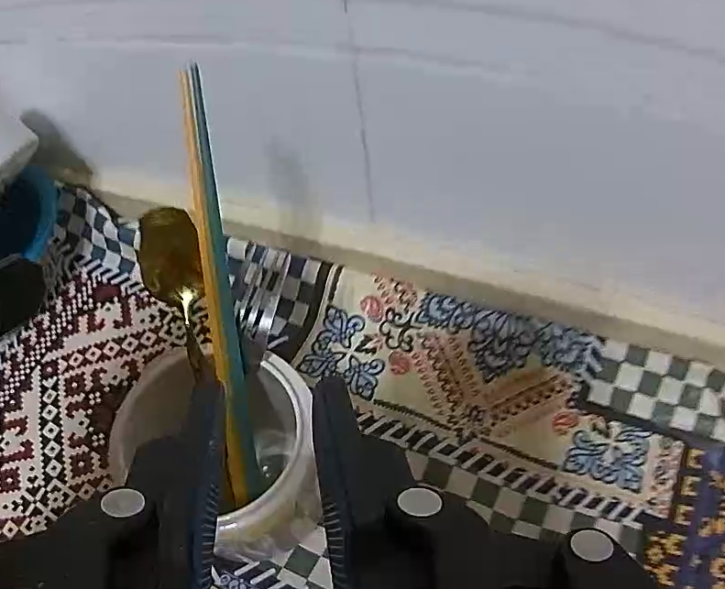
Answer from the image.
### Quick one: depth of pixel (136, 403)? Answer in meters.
The depth of pixel (136, 403) is 0.237 metres.

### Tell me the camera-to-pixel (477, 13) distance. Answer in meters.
The z-distance from the camera to pixel (477, 13) is 0.213 metres.

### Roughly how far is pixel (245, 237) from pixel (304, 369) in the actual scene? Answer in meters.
The distance separating pixel (245, 237) and pixel (304, 369) is roughly 0.103 metres.

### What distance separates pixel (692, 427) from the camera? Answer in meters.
The distance between the lens and pixel (692, 427) is 0.296 metres.

